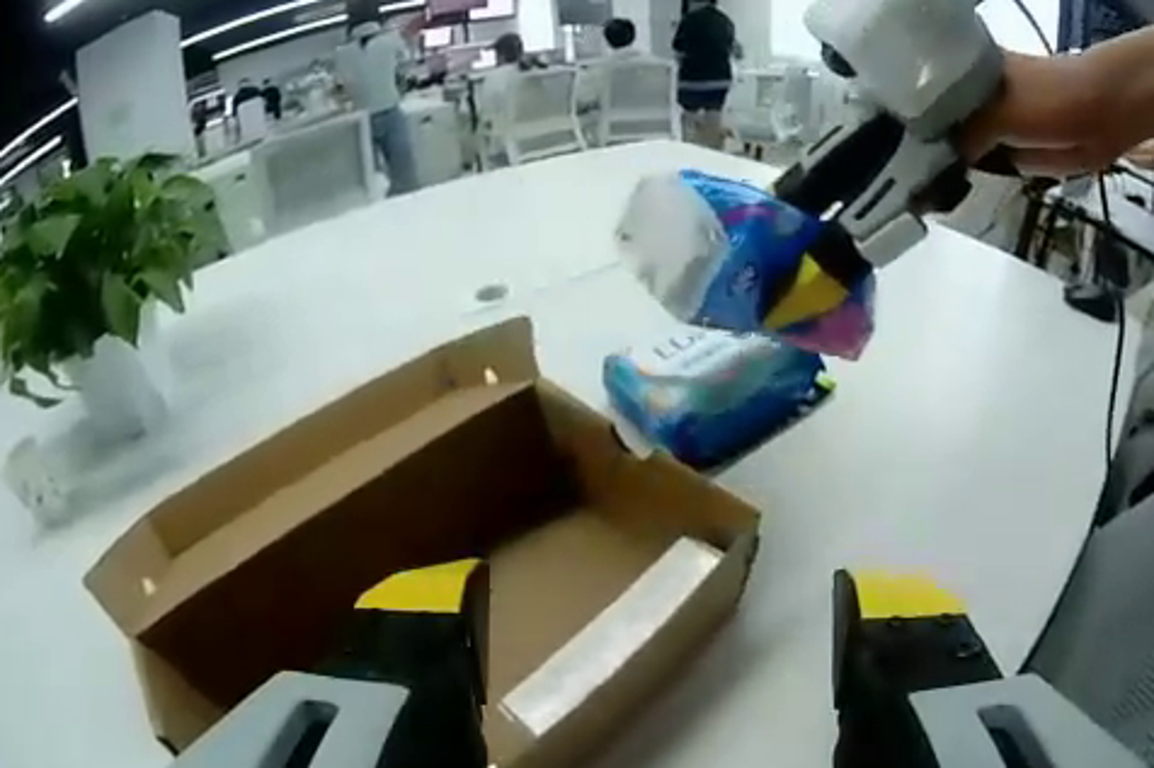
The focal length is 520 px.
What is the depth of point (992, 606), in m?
0.237
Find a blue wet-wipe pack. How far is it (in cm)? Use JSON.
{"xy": [718, 248], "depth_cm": 21.6}
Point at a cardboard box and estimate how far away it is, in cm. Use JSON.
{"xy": [456, 459], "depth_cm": 26.7}
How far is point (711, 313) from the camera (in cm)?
23.2
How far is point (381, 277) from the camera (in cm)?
62.9
